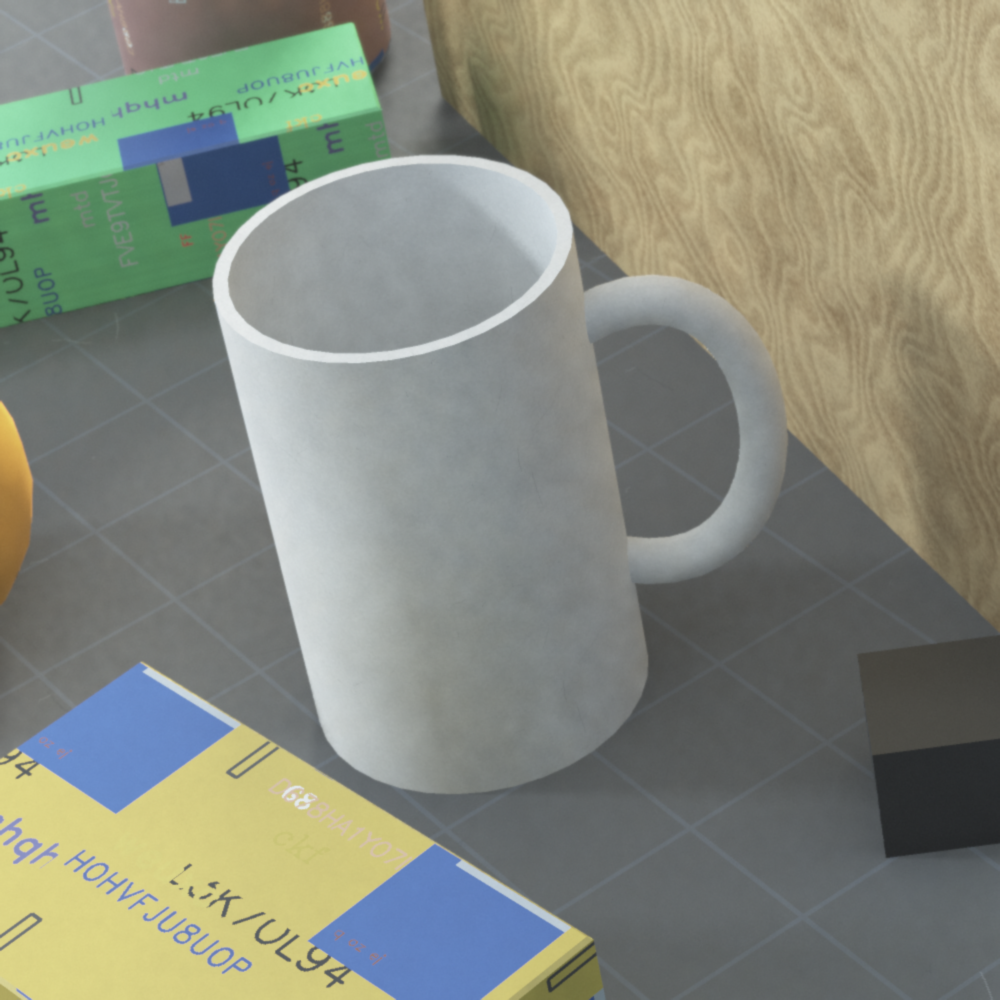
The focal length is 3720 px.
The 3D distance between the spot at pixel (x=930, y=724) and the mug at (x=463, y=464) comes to 10.5 cm.
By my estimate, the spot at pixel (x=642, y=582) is 78.3 cm from the camera.
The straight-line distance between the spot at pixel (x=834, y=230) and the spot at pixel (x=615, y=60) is 10.3 cm.
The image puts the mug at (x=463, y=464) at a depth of 72.5 cm.
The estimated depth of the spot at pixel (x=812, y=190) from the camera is 78.8 cm.
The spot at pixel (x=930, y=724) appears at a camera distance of 72.8 cm.
